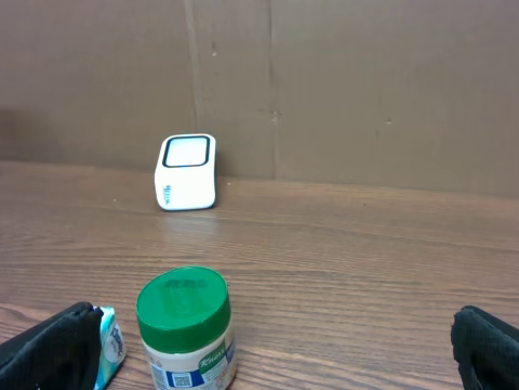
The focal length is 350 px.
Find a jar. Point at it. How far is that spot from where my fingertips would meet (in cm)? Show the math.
Where the fingertips would meet: pixel (284, 322), depth ≈ 9.5 cm
Jar: pixel (184, 302), depth ≈ 24.7 cm
Ahead = object depth - fingertip depth = 24.7 - 9.5 = 15.2 cm
Right of the fingertips ≈ -7.1 cm
Down from the fingertips ≈ 4.2 cm
Straight-line distance = sqrt(ahead^2 + right^2 + down^2) = sqrt(15.2^2 + (-7.1)^2 + 4.2^2) = 17.3 cm
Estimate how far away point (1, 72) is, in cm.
71.6
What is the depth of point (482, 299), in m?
0.362
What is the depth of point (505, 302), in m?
0.357
